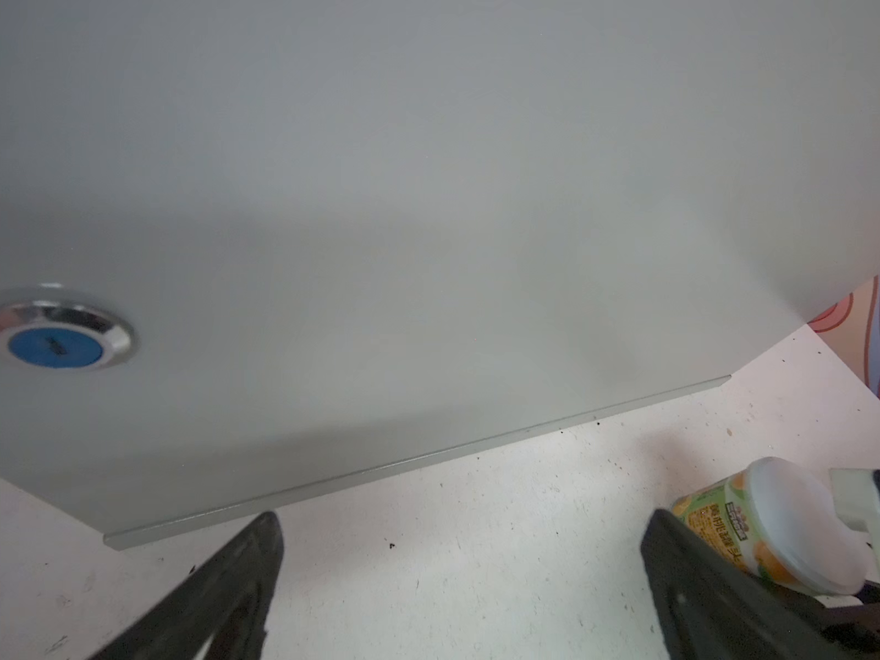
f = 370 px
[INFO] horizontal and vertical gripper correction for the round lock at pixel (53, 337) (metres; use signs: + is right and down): (-0.095, -0.046)
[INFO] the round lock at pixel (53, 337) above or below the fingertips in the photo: above
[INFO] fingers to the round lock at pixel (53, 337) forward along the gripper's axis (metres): 0.016
